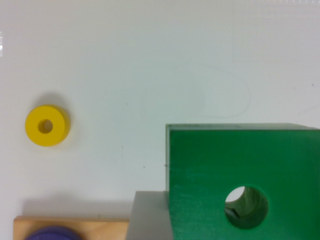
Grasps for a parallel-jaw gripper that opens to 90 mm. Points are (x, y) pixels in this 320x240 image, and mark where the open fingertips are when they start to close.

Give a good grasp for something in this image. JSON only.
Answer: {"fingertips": [[46, 96], [51, 153]]}

